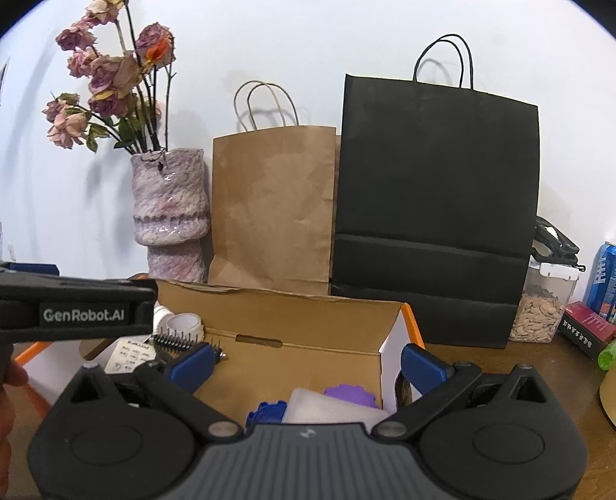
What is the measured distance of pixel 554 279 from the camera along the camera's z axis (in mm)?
283

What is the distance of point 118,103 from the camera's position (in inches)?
10.44

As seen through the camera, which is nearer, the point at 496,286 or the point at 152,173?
the point at 496,286

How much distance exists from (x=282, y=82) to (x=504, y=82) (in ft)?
1.195

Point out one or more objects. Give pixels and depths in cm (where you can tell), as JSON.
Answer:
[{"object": "blue can", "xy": [603, 277]}, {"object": "tape roll", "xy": [187, 324], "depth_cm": 31.7}, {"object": "black pet comb", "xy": [173, 341], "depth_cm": 28.5}, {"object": "purple disc", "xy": [350, 393], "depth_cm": 23.5}, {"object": "dark red box", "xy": [587, 327]}]

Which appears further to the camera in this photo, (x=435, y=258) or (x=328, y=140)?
(x=328, y=140)

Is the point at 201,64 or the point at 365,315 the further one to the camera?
the point at 201,64

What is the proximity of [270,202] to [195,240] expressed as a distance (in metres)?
0.153

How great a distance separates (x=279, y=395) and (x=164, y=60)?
420mm

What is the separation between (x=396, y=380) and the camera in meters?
0.232

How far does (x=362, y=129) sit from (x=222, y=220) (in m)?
0.255

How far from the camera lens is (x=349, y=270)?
345 millimetres

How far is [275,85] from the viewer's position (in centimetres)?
36.4

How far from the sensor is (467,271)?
0.307 m

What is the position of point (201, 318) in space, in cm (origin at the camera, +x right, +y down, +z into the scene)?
(-13.7, 5.2, 34.2)

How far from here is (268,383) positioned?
270mm

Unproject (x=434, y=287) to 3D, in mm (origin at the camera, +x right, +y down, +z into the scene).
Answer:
(152, 12, 324)

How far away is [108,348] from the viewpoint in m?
0.251
